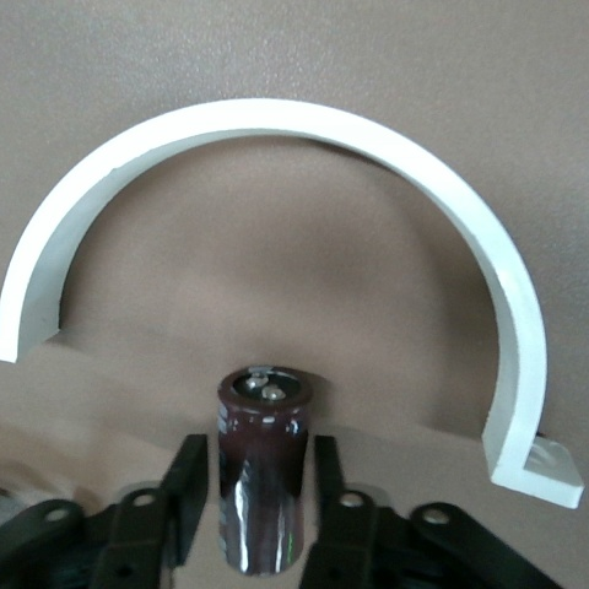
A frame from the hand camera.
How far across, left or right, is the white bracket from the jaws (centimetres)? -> 8.2cm right
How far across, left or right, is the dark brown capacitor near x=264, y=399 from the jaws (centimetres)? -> 0.3cm right
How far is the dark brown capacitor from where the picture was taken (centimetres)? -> 14.4cm
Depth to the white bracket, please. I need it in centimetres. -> 13.8cm
